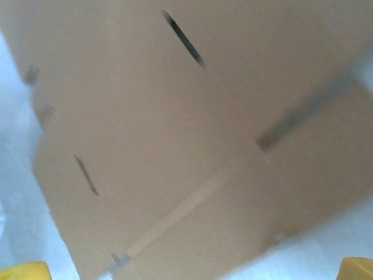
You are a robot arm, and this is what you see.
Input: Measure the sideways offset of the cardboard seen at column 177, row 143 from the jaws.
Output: 10 mm to the left
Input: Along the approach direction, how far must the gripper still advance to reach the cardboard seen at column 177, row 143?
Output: 125 mm
